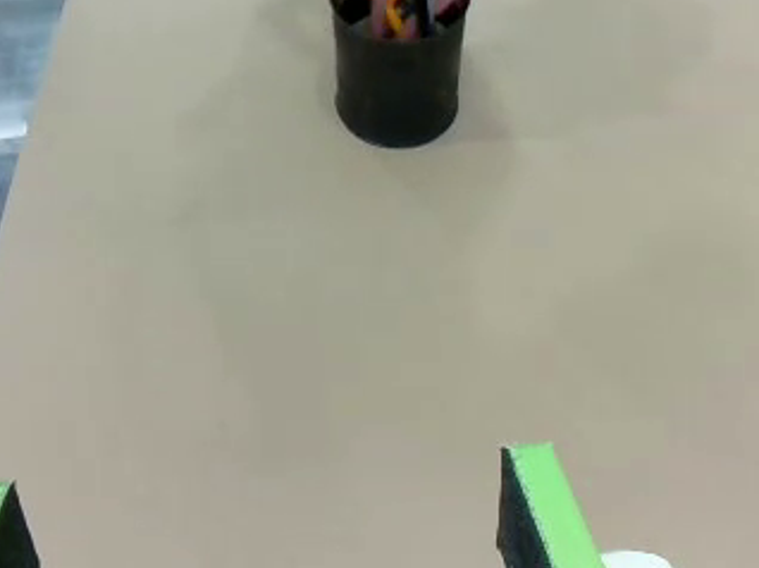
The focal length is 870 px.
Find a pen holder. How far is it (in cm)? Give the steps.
Pixel: (399, 87)
Edges: (337, 54), (460, 67)
Span in pixels = sqrt((460 - 337)**2 + (67 - 54)**2) = 124 px
Real span ~ 7.6 cm
Depth = focal length * real span / span in pixels = 870 * 7.6 / 124 = 53.3 cm
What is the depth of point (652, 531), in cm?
41.5
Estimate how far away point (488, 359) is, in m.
0.47
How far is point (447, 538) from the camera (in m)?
0.43
